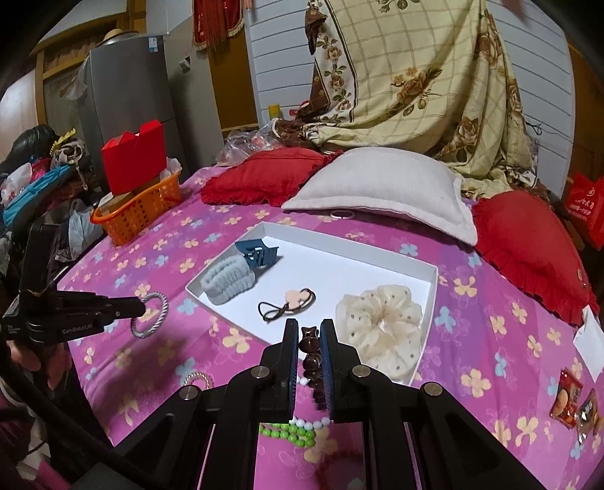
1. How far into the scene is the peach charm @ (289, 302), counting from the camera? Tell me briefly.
In camera coordinates, the peach charm @ (289, 302) has a depth of 0.323 m.
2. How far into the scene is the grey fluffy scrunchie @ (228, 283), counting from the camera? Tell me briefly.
In camera coordinates, the grey fluffy scrunchie @ (228, 283) has a depth of 0.333 m.
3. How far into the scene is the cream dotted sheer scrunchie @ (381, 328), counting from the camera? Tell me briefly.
In camera coordinates, the cream dotted sheer scrunchie @ (381, 328) has a depth of 0.252 m.
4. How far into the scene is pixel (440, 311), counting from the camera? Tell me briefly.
In camera coordinates, pixel (440, 311) has a depth of 0.285 m.
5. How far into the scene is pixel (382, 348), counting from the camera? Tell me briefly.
In camera coordinates, pixel (382, 348) has a depth of 0.235 m.
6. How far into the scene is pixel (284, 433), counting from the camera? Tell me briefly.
In camera coordinates, pixel (284, 433) has a depth of 0.193 m.
